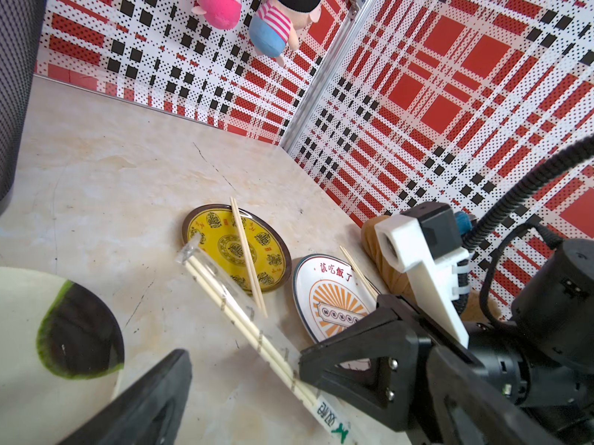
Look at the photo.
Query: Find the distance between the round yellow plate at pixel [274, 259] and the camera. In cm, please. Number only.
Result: 36.8
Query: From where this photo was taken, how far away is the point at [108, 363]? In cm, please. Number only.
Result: 18.0
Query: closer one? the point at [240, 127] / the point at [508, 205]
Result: point at [508, 205]
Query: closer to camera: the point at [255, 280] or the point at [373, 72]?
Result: point at [255, 280]
